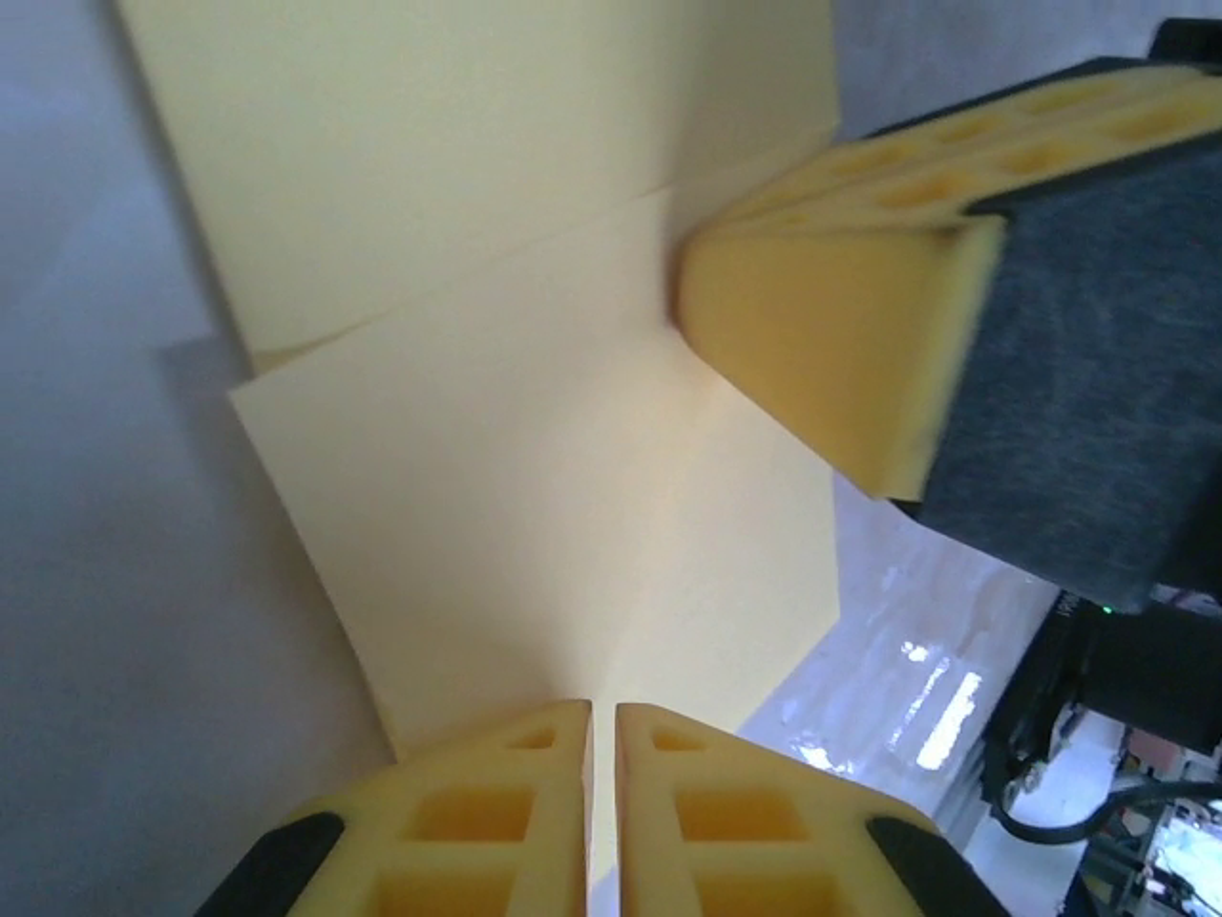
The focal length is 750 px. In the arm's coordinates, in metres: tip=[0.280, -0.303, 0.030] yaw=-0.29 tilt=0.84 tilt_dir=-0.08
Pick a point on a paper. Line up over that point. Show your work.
Paper: at (516, 497)
Going straight down, the gripper lands at: (529, 694)
Error right in the image ~ -0.002 m
Error up in the image ~ 0.029 m
Image right, in the arm's axes = (cos(yaw), sin(yaw)) = (cos(-0.29), sin(-0.29)) = (0.958, -0.286)
Image up, in the arm's axes = (-sin(yaw), cos(yaw)) = (0.286, 0.958)
Move = error right * image right + error up * image up = -0.002 * (0.958, -0.286) + 0.029 * (0.286, 0.958) = (0.006, 0.028) m
New position = tip + move = (0.280, -0.303) + (0.006, 0.028) = (0.286, -0.275) m
Distance to move = sqrt(0.006**2 + 0.028**2) = 0.029 m
Lined up before the move (within 0.02 m)? 0.029 >= 0.02, so no
